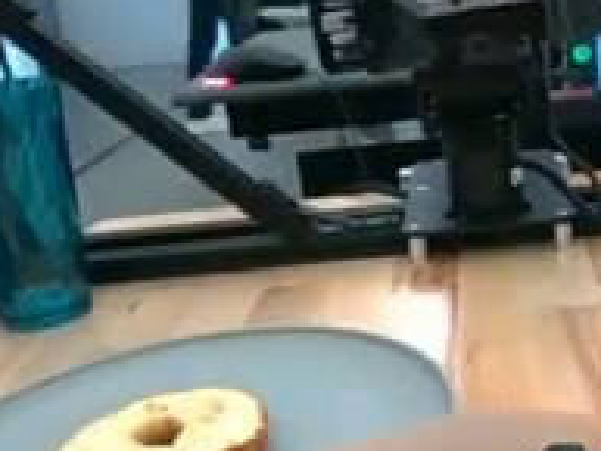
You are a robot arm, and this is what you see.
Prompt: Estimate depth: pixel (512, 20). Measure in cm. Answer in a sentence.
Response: The photo places pixel (512, 20) at a depth of 56.8 cm.

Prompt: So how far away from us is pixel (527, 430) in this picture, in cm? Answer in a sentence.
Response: The camera sees pixel (527, 430) at a depth of 34.7 cm.

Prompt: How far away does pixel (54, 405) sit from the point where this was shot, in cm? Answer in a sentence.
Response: Pixel (54, 405) lies at roughly 57.9 cm from the camera.

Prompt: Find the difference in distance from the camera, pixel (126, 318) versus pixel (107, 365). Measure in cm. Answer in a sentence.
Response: Behind pixel (107, 365), at a greater camera distance, sits pixel (126, 318), by 11.9 cm.

